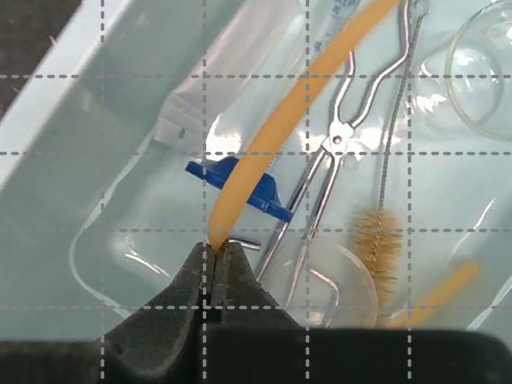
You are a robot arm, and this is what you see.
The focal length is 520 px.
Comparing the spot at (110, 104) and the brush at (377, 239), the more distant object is the brush at (377, 239).
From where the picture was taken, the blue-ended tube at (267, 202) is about 27.6 centimeters away.
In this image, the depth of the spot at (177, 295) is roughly 10.0 centimeters.
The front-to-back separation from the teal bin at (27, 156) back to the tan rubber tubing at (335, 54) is 11.7 centimeters.
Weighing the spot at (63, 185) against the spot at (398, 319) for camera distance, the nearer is the spot at (63, 185).
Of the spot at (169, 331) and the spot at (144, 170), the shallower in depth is the spot at (169, 331).
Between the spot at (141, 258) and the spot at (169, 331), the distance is 21.7 centimeters.
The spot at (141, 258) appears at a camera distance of 29.3 centimeters.
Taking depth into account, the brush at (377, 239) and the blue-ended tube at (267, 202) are 6.6 centimeters apart.
